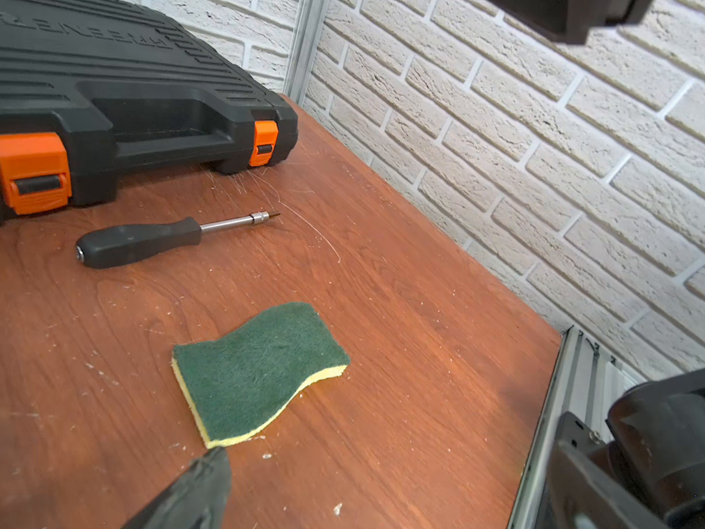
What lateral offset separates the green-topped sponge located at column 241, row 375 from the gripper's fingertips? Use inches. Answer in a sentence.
With respect to the gripper tips, the lateral displacement of the green-topped sponge located at column 241, row 375 is 4.0 inches to the left.
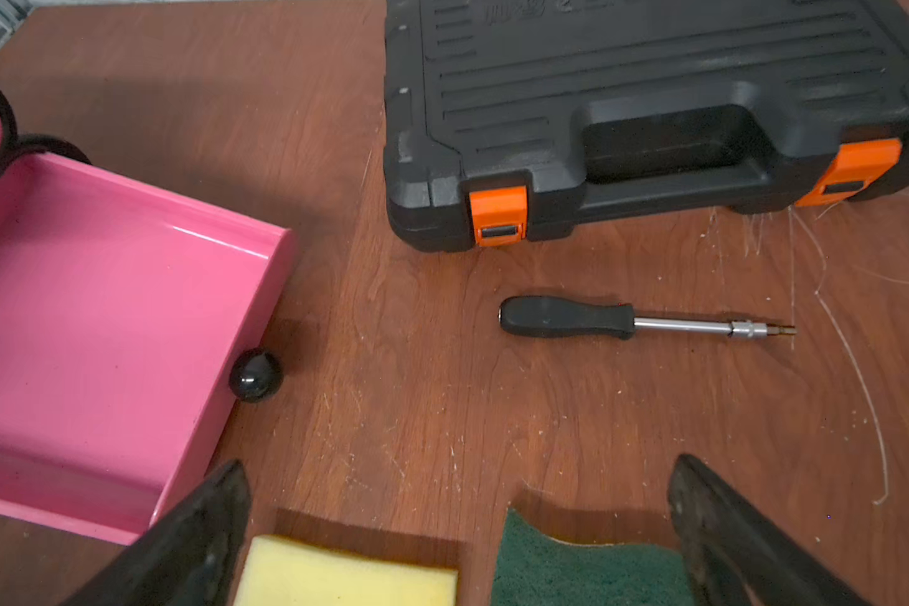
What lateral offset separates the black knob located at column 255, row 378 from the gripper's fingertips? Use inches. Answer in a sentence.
With respect to the gripper tips, the lateral displacement of the black knob located at column 255, row 378 is 4.8 inches to the left.
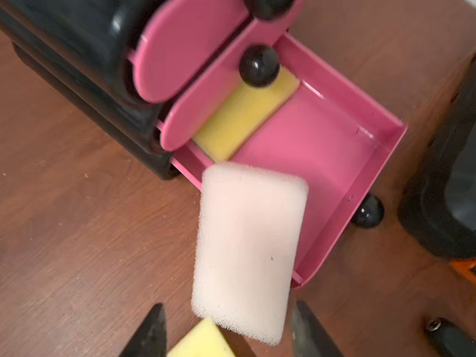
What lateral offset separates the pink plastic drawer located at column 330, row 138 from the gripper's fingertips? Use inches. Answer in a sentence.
With respect to the gripper tips, the lateral displacement of the pink plastic drawer located at column 330, row 138 is 3.9 inches to the right.
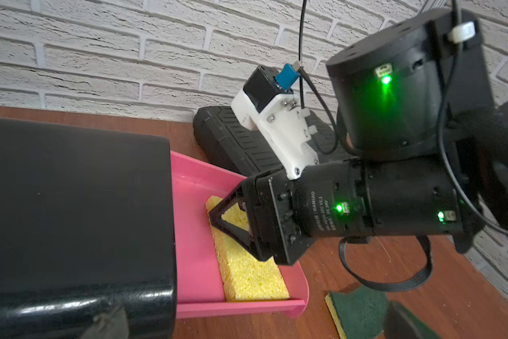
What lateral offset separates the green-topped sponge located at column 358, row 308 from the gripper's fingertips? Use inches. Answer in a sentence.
With respect to the gripper tips, the lateral displacement of the green-topped sponge located at column 358, row 308 is 5.9 inches to the right.
